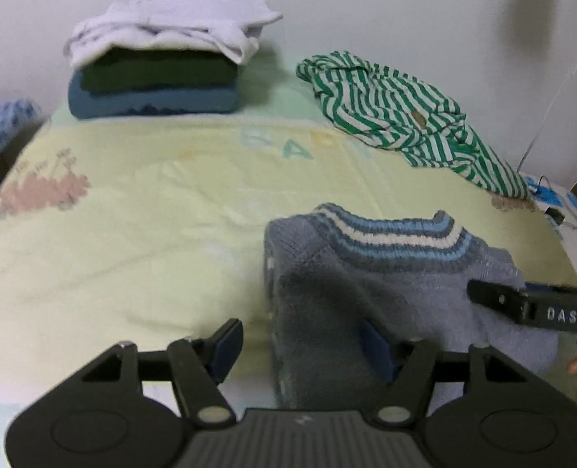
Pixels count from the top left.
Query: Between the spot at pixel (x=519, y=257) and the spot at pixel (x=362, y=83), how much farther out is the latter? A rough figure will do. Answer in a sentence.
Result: Subtracting the depth of the spot at pixel (x=519, y=257) from that of the spot at pixel (x=362, y=83) gives 0.12 metres.
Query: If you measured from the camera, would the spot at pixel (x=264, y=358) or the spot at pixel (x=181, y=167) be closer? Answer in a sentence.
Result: Weighing the spot at pixel (x=264, y=358) against the spot at pixel (x=181, y=167) for camera distance, the nearer is the spot at pixel (x=264, y=358).
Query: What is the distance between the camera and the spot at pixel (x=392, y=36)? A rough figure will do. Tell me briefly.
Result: The depth of the spot at pixel (x=392, y=36) is 0.49 metres.
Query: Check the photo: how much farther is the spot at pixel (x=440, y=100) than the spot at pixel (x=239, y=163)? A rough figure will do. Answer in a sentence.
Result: Taking the spot at pixel (x=239, y=163) as the reference, the spot at pixel (x=440, y=100) is farther away by 0.11 metres.
